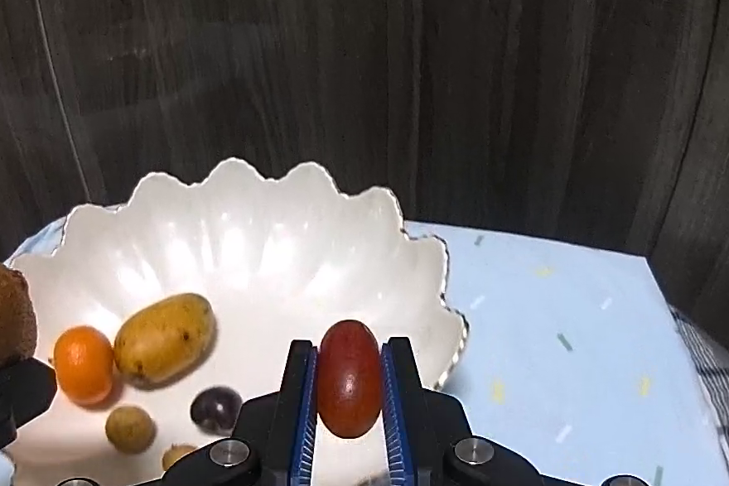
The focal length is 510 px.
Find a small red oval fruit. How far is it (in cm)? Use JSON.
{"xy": [350, 379], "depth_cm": 10.6}
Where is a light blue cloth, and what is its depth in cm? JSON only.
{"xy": [572, 363], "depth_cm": 29.3}
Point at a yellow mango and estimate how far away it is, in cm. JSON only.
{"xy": [164, 339], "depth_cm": 27.7}
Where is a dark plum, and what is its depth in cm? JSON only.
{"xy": [216, 408], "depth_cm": 25.1}
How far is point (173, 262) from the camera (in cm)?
35.9
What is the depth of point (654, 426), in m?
0.24
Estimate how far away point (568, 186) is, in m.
0.47
